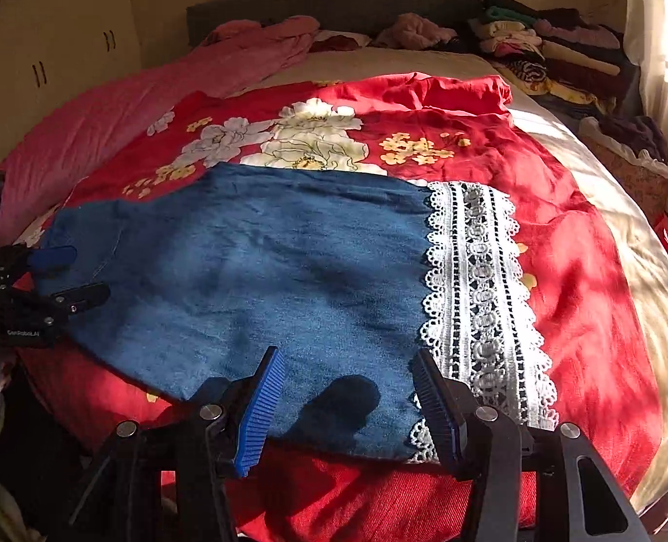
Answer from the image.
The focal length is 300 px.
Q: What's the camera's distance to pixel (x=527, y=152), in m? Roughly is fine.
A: The camera is 0.29 metres from pixel (x=527, y=152).
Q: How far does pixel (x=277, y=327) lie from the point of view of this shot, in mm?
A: Estimated at 174 millimetres.
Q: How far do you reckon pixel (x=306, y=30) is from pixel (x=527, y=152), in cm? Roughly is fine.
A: Around 163 centimetres.
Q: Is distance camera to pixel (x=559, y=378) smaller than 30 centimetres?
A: yes
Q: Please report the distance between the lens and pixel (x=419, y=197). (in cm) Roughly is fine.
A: Around 22 centimetres.
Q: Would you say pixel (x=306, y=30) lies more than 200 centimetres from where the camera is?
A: no
